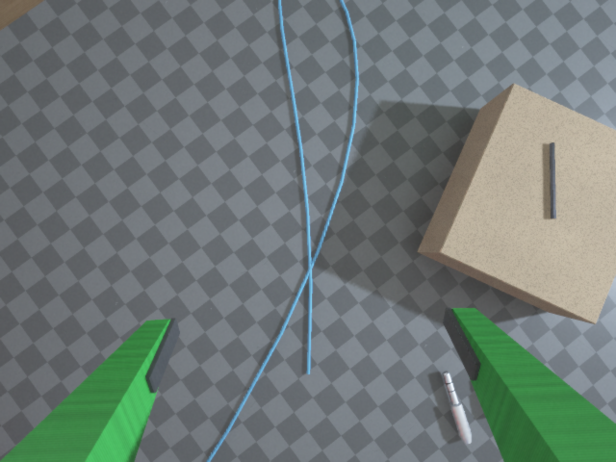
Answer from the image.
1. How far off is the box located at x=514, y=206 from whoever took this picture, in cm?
29.6 centimetres
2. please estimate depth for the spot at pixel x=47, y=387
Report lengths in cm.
33.6 centimetres
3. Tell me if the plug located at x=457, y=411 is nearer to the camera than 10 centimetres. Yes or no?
No
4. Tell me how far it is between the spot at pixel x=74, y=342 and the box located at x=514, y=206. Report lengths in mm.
402 millimetres
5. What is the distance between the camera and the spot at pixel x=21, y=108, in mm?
347 millimetres
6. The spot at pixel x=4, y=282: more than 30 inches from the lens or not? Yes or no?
No
